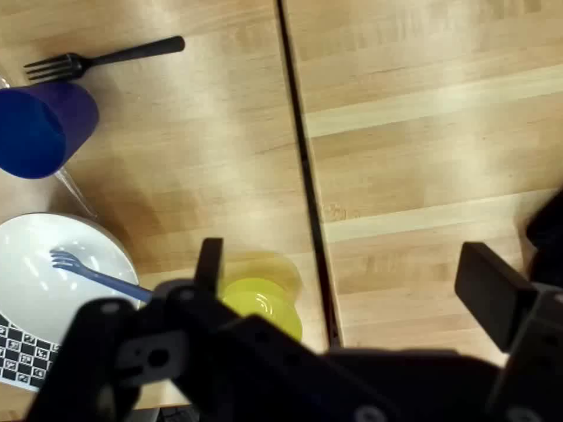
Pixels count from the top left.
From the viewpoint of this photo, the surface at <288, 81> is 17.4 inches away.
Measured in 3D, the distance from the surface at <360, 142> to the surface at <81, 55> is 11.8 inches.
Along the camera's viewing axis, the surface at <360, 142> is 18.3 inches out.
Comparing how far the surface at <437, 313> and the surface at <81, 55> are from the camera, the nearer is the surface at <81, 55>.
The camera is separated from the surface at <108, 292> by 20.6 inches.
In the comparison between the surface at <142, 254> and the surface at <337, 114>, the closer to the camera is the surface at <337, 114>.
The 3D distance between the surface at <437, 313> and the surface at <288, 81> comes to 13.7 inches.
